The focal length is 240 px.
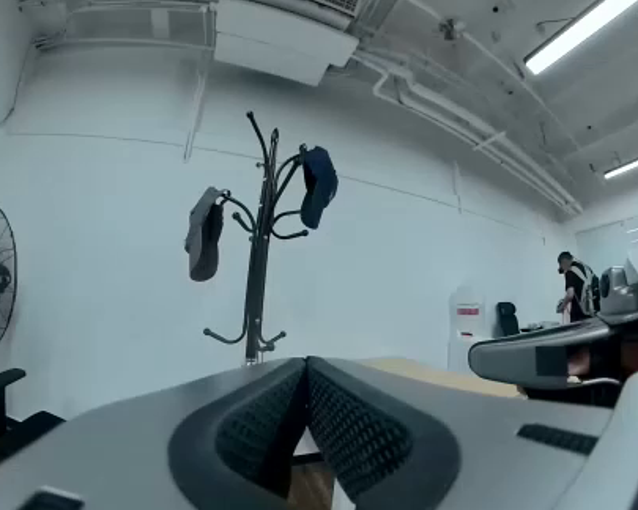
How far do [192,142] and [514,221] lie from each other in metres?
4.27

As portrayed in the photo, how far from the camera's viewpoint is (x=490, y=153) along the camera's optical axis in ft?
8.11

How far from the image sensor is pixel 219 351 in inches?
54.22

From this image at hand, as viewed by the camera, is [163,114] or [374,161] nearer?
[163,114]

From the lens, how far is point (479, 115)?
2.04 meters

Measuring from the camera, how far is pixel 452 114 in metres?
2.05

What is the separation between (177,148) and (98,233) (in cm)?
80.3

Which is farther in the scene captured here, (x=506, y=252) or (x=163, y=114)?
(x=506, y=252)

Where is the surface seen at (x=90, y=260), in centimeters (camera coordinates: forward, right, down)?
(113.1, -142.3, 5.1)

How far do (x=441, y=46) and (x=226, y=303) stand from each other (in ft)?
11.04

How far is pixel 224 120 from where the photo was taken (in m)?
1.64

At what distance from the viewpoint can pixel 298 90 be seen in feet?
6.38

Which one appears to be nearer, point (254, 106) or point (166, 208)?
point (166, 208)

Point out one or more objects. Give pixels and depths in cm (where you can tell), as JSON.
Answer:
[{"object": "blue cap", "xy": [314, 188], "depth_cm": 74.2}, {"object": "coat stand", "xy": [259, 238], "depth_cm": 71.9}, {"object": "folded umbrella", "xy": [205, 235]}]

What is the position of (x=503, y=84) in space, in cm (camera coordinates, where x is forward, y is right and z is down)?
(244.6, 265.0, -237.2)

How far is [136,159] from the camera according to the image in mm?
1331

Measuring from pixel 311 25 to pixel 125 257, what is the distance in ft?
6.66

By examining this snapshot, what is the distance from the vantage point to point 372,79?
2.21 metres
